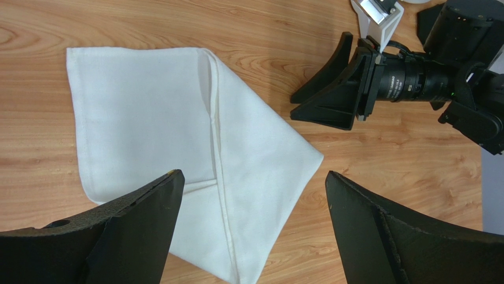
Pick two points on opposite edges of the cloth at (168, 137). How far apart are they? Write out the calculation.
Real span ~ 33.5 cm
Edges: (67, 71), (288, 216)
Apparent span = sqrt((288 - 67)**2 + (216 - 71)**2) = 264 px
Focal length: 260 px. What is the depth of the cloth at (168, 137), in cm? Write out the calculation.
Distance from the camera = focal length * real span / apparent span = 260 * 33.5 / 264 = 33.0 cm
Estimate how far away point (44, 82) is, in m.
0.257
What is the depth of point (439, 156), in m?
0.592
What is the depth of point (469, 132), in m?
0.285
